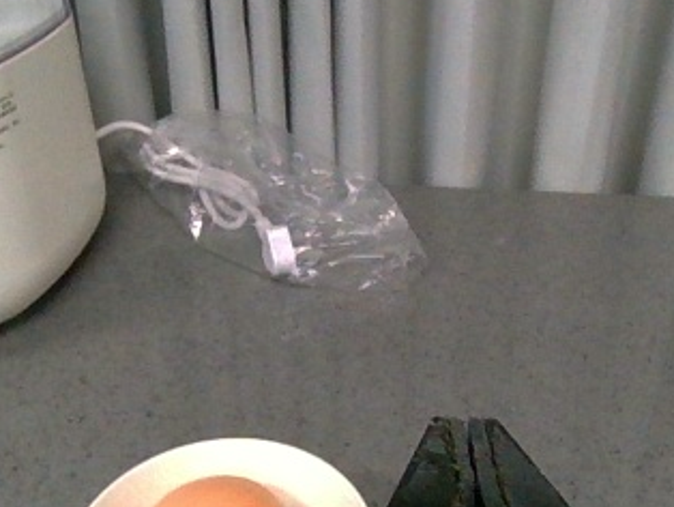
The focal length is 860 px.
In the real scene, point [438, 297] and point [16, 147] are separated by 27.7cm, point to point.
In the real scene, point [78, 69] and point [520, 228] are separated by 33.8cm, point to point.
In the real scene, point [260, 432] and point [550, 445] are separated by 15.3cm, point to point.
